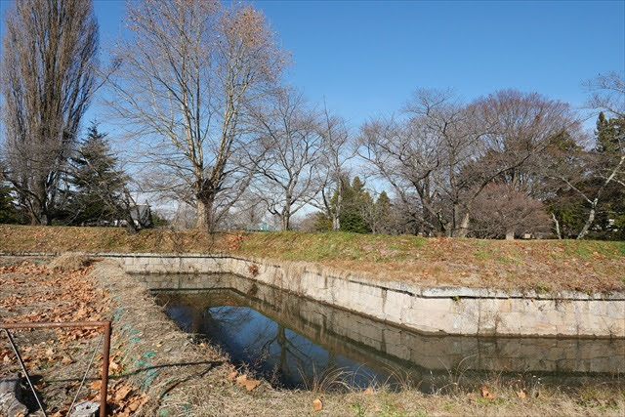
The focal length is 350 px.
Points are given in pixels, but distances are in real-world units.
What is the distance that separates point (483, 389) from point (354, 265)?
6216 millimetres

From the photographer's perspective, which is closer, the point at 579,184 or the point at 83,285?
the point at 83,285

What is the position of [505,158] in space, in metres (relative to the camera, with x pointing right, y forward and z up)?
(8.90, 15.99, 2.30)

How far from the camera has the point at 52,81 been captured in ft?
68.4

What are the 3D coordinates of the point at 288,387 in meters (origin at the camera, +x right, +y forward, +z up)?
(-0.37, 5.36, -2.76)

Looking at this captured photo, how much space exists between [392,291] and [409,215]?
10465mm

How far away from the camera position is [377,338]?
774cm

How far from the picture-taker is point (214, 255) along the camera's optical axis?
17094mm

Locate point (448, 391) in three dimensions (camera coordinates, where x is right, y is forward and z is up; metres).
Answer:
(2.02, 5.14, -2.71)

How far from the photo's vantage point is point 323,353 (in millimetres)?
7148

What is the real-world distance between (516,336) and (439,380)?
9.39 ft

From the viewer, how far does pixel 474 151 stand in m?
16.7

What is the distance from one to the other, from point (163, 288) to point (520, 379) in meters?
12.0

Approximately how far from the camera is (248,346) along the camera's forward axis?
739cm

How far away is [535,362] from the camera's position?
21.1ft

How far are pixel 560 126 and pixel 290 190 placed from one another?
17.6 meters

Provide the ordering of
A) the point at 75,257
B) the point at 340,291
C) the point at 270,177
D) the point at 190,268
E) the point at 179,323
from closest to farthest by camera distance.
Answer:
the point at 179,323 < the point at 340,291 < the point at 75,257 < the point at 190,268 < the point at 270,177

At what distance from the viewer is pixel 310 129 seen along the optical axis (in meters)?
21.4

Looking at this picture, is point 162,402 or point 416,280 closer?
point 162,402

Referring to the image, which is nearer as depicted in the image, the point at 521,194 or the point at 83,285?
the point at 83,285

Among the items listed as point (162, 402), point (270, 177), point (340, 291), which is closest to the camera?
point (162, 402)

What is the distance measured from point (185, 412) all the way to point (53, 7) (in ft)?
89.3

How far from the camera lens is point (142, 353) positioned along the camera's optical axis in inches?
169
